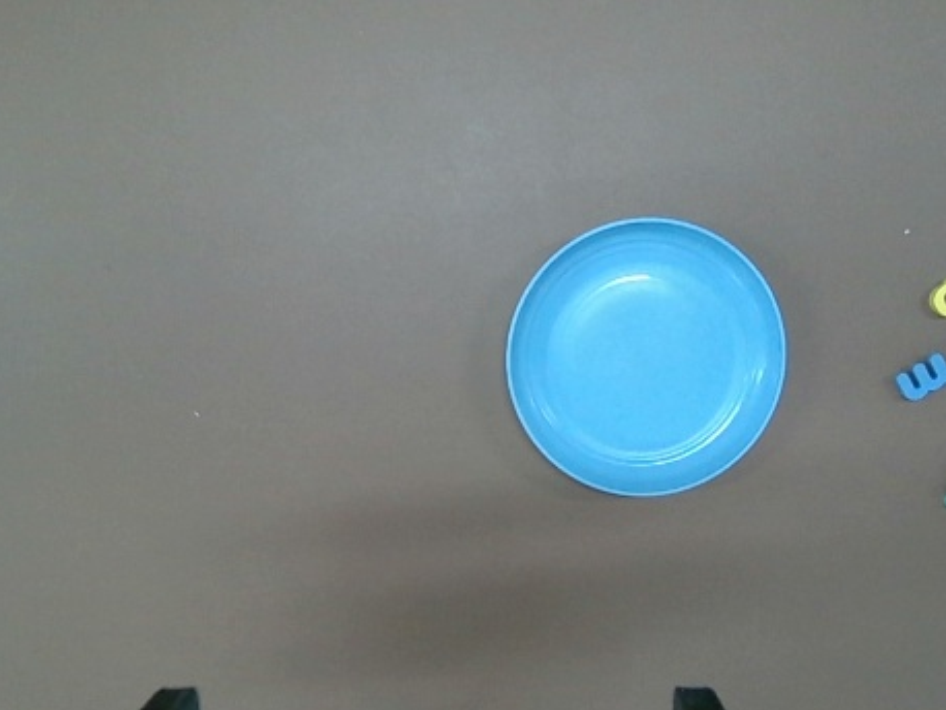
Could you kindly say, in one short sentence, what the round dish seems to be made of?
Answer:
It seems to be made of smooth, glossy plastic.
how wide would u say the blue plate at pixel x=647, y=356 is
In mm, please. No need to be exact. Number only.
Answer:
198
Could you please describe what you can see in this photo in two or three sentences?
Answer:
A round, empty blue plate rests on a plain grey-brown surface, a little right of the centre. At the right edge there are a few small colourful pieces, including a blue one shaped like a letter and a yellow one that is partly cut off. Two dark gripper tips are just visible along the bottom edge.
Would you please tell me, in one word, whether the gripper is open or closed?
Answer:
Open
